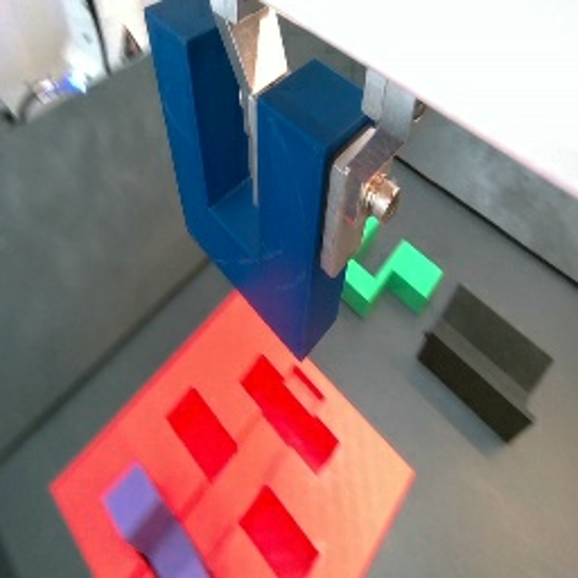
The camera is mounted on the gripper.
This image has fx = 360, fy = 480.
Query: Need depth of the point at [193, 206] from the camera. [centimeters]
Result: 20.9 centimeters
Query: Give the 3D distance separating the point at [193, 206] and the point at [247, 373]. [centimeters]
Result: 18.7 centimeters
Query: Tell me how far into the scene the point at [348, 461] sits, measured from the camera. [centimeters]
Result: 32.4 centimeters
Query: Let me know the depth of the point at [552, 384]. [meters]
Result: 0.422 meters
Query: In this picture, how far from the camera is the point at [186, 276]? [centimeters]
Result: 47.4 centimeters
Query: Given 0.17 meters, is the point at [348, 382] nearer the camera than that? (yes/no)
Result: no
